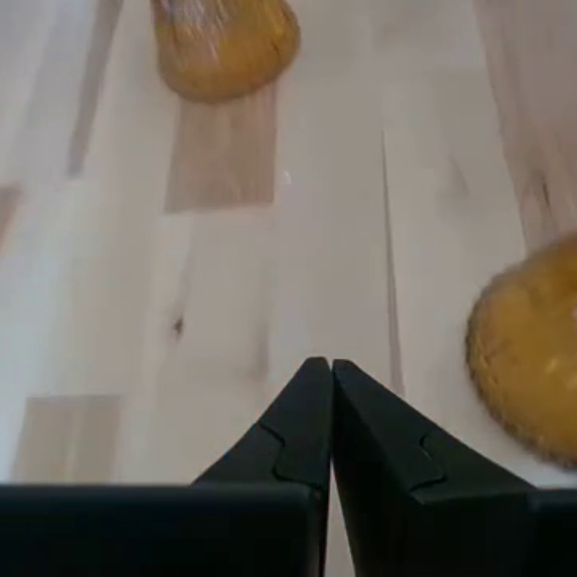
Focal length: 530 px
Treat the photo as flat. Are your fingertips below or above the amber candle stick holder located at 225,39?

In the photo, the fingertips are below the amber candle stick holder located at 225,39.

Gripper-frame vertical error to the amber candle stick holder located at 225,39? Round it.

Shift 0.08 meters up.

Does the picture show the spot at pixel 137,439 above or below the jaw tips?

The spot at pixel 137,439 appears below the jaw tips in the picture.

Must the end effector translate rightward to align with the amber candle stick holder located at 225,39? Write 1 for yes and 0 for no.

0

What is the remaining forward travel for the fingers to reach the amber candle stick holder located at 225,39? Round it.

0.15 meters from the fingertips.

